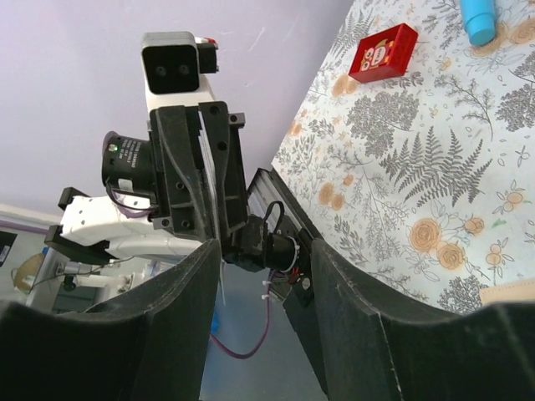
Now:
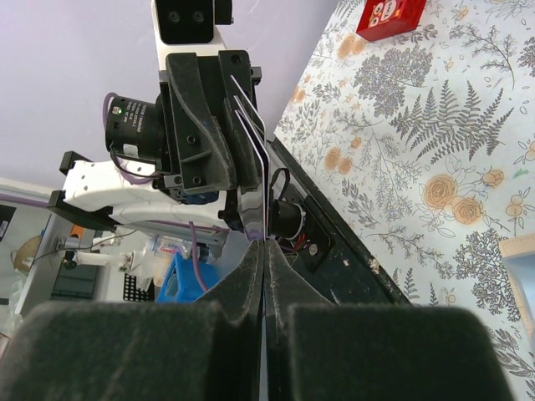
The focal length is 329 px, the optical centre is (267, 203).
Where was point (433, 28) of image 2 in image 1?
[419, 76]
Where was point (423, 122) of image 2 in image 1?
[410, 165]
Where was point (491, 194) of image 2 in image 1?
[473, 241]
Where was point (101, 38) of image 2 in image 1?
[107, 75]
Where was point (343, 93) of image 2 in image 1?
[337, 131]
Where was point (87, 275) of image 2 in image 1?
[86, 295]
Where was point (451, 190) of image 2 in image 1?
[436, 235]
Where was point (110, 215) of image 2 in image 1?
[107, 249]
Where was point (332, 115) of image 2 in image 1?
[326, 151]
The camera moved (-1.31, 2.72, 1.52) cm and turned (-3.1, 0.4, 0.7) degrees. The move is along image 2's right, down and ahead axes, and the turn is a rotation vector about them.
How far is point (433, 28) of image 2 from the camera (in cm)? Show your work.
Same point in image 1: (419, 76)
Lens distortion: small
Without the rotation = (419, 76) rotated by (3.1, -0.4, -0.7) degrees = (418, 54)
Parallax in y = 54 - 28 = 26 px
Pixels from centre = 54 - 203 = -149 px
Depth = (focal length * move down - pixels from centre * move ahead) / parallax = (329 * 2.72 - (-149) * 1.52) / 26 = (894.88 - (-226.48)) / 26 = 1121.36 / 26 = 43.1 cm
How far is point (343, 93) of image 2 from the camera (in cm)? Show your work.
Same point in image 1: (337, 131)
Lens distortion: small
Without the rotation = (337, 131) rotated by (3.1, -0.4, -0.7) degrees = (335, 111)
Parallax in y = 111 - 93 = 18 px
Pixels from centre = 111 - 203 = -92 px
Depth = (focal length * move down - pixels from centre * move ahead) / parallax = (329 * 2.72 - (-92) * 1.52) / 18 = (894.88 - (-139.84)) / 18 = 1034.72 / 18 = 57.5 cm
